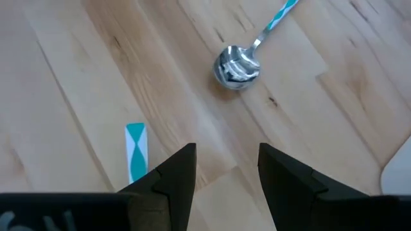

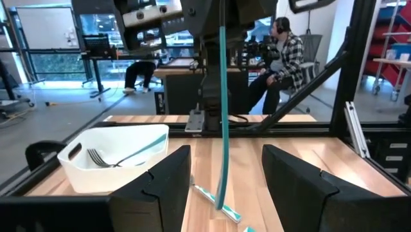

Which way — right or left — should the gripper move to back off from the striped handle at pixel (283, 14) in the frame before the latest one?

Left.

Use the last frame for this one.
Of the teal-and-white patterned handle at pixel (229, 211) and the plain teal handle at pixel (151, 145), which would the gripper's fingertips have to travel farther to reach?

The plain teal handle.

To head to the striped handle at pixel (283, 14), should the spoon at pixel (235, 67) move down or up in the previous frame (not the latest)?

Up.

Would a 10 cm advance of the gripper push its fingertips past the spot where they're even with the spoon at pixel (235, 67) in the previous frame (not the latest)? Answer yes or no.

Yes.

